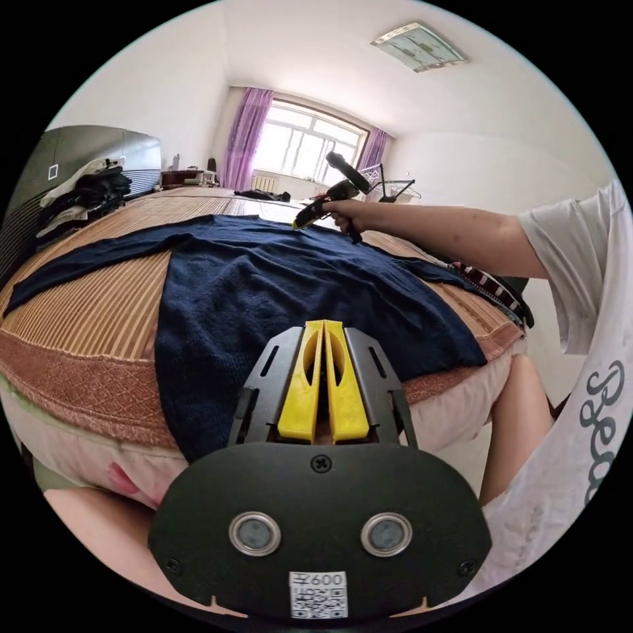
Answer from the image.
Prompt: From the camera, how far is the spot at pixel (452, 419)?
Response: around 0.209 m

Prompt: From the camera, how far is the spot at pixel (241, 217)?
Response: around 0.533 m

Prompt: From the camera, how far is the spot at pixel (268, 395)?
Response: around 0.074 m

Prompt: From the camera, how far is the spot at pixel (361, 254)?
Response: around 0.551 m

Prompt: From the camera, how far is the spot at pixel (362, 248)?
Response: around 0.646 m

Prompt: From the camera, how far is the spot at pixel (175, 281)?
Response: around 0.210 m

